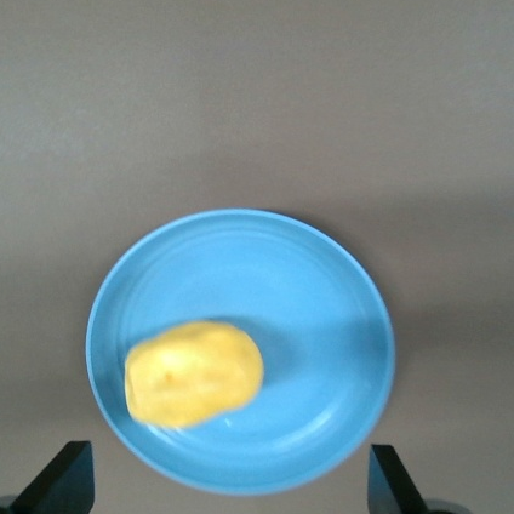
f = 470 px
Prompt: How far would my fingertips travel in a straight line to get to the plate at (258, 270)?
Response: 16.3 cm

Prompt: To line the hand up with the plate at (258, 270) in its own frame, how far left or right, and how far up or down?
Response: right: 0.7 cm, up: 5.1 cm

